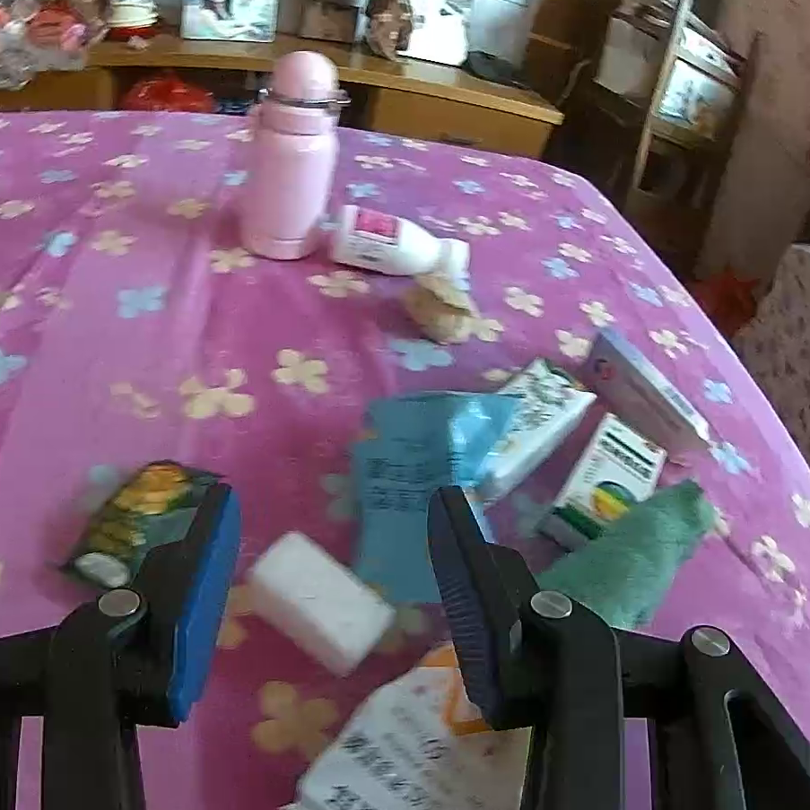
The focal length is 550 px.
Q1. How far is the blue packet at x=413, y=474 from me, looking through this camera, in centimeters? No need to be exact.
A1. The blue packet at x=413, y=474 has a depth from the camera of 27 centimeters.

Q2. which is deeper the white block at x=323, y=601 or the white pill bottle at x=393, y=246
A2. In terms of distance to the camera, between the white block at x=323, y=601 and the white pill bottle at x=393, y=246 the larger belongs to the white pill bottle.

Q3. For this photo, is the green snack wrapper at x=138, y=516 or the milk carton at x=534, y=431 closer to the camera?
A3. Of the two, the green snack wrapper at x=138, y=516 and the milk carton at x=534, y=431, the one nearest the camera is the green snack wrapper.

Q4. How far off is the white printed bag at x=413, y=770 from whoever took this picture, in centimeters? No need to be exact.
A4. Measured from the camera, the white printed bag at x=413, y=770 is 18 centimeters away.

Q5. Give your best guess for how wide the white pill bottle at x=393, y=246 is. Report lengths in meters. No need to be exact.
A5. To grasp the white pill bottle at x=393, y=246, the gripper must open about 0.05 meters.

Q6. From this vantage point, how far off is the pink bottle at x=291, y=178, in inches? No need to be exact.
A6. The pink bottle at x=291, y=178 lies at roughly 16 inches from the camera.

